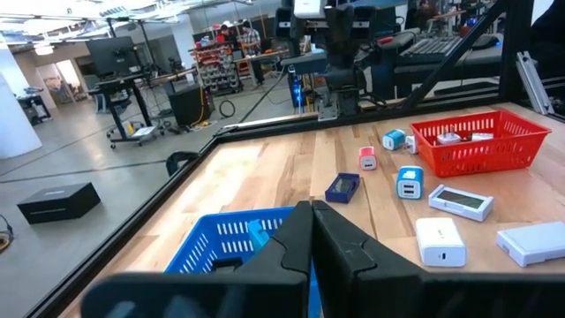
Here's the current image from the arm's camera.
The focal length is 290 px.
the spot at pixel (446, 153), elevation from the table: 4.2 centimetres.
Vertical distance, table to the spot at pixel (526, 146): 3.7 centimetres.
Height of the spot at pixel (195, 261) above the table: 3.7 centimetres.
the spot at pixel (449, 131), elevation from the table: 2.9 centimetres.
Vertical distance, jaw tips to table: 17.8 centimetres.
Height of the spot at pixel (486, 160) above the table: 2.2 centimetres.
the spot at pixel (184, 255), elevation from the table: 5.3 centimetres.
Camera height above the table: 24.2 centimetres.
